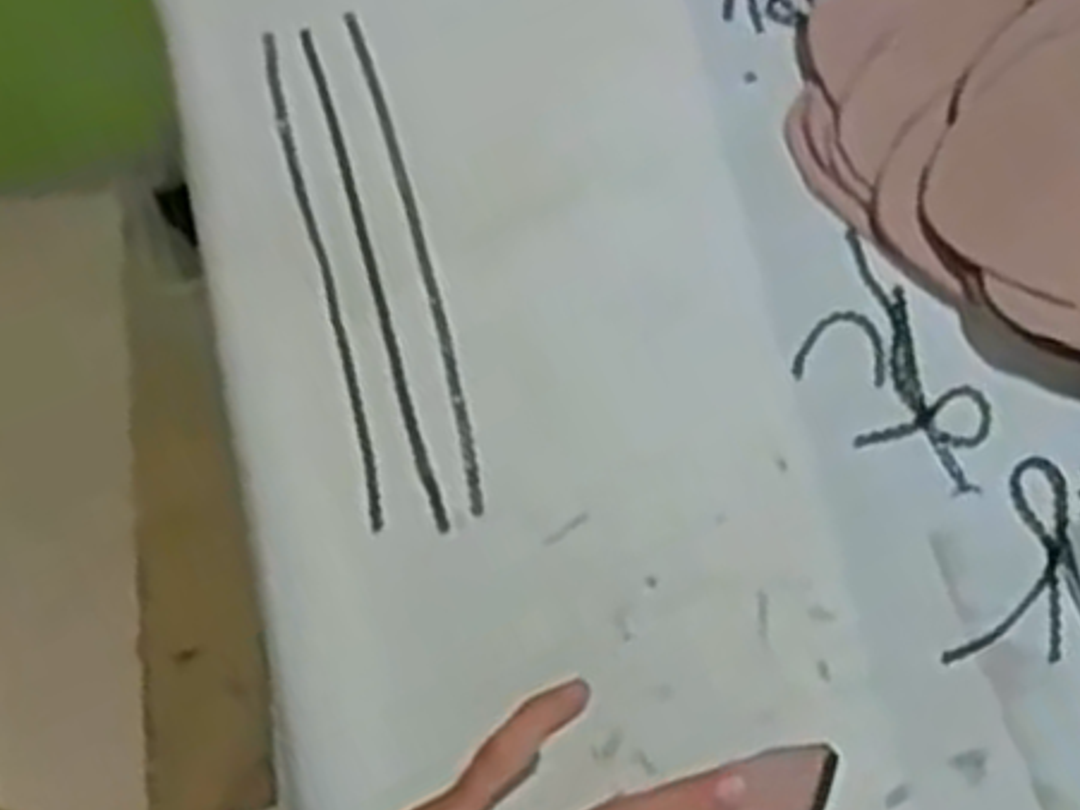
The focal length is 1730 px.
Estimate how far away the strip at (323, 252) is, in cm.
71.1
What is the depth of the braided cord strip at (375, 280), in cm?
71.7
